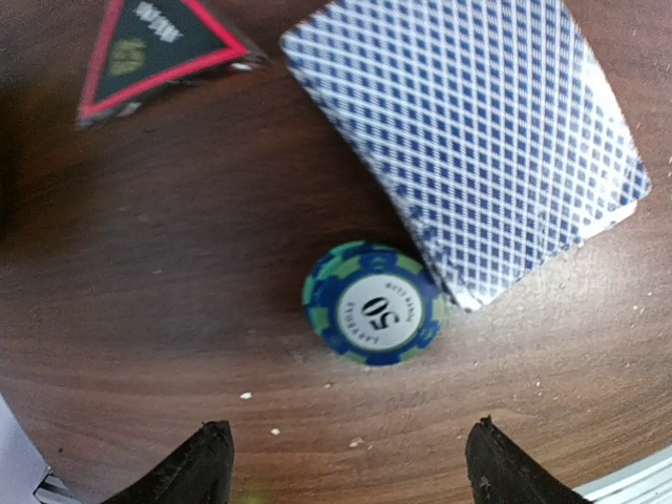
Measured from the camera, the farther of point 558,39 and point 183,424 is point 183,424.
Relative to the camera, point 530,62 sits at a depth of 6.4 centimetres.
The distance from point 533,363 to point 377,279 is 7.9 centimetres.
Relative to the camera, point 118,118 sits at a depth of 9.7 centimetres.
